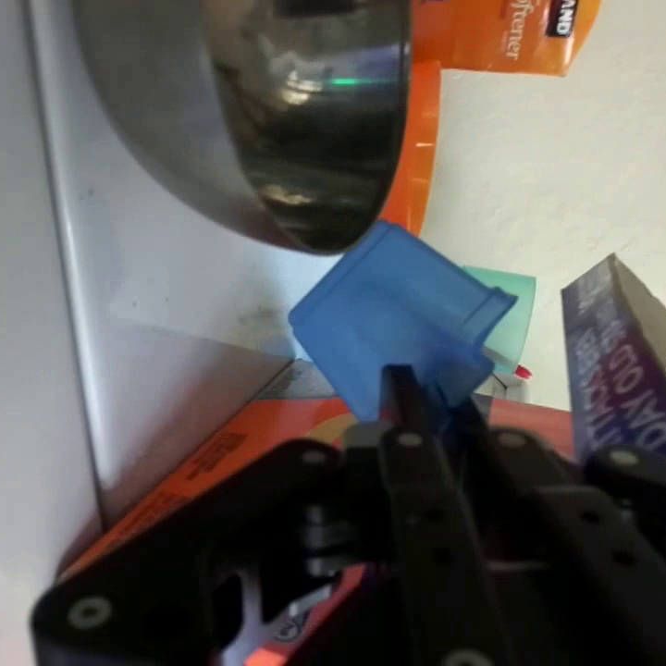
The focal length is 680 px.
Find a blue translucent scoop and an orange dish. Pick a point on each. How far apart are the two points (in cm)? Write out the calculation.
Blue translucent scoop: pixel (389, 320), depth: about 18.4 cm
Orange dish: pixel (424, 158), depth: about 46.2 cm
Gap in the image plane: about 13.2 cm
Depth gap = 46.2 - 18.4 = 27.8 cm
Straight-line distance = sqrt(gap in the image plane^2 + depth gap^2) = sqrt(13.2^2 + 27.8^2) = 30.8 cm
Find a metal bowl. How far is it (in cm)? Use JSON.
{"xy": [310, 121], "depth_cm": 19.9}
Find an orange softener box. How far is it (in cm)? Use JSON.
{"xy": [501, 35], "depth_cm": 43.4}
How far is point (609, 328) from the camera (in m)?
0.219
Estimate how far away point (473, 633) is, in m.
0.073
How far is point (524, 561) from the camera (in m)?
0.100
